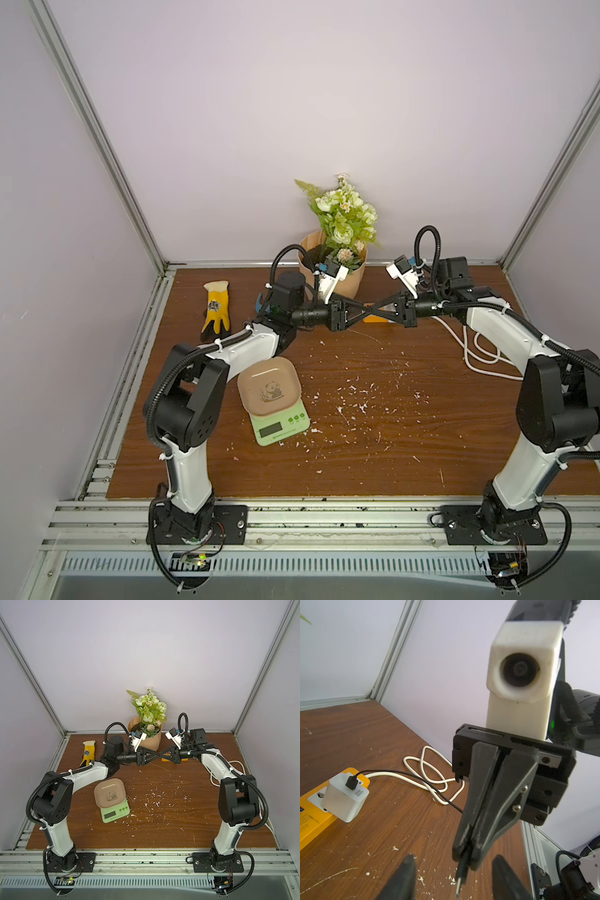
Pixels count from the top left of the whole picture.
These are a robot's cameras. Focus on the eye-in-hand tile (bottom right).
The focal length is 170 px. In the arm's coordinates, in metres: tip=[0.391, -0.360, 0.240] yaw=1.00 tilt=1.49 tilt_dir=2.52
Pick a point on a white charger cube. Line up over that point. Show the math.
White charger cube: at (344, 800)
Where the gripper would land: (452, 858)
Gap right in the image ≈ -0.089 m
Gap up in the image ≈ 0.121 m
Image right, in the arm's axes = (cos(yaw), sin(yaw)) = (cos(1.00), sin(1.00)) = (0.540, 0.841)
Image up, in the arm's axes = (-sin(yaw), cos(yaw)) = (-0.841, 0.540)
Move = gap right × image right + gap up × image up = -0.089 × (0.540, 0.841) + 0.121 × (-0.841, 0.540) = (-0.150, -0.010) m
New position = tip + move = (0.391, -0.360) + (-0.150, -0.010) = (0.241, -0.370) m
Length of the move = √((-0.150)² + (-0.010)²) = 0.150 m
Lined up before moving (within 0.02 m)? 0.150 ≥ 0.02, so no
